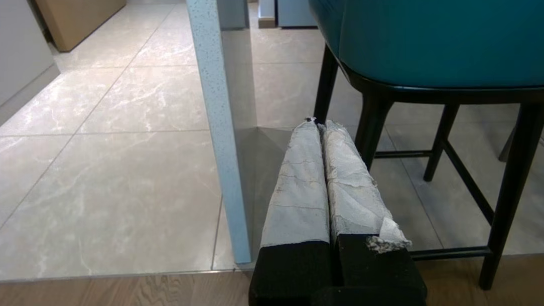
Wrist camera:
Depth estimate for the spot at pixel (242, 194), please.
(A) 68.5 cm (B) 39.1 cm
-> A
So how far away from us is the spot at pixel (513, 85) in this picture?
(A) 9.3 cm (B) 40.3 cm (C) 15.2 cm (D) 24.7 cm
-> B
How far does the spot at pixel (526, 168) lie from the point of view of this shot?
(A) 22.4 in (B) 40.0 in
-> A
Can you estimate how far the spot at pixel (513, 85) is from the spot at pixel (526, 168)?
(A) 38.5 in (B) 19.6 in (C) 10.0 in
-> C
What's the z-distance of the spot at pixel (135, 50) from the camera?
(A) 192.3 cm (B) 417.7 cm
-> A
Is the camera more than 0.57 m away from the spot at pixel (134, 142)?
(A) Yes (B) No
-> A
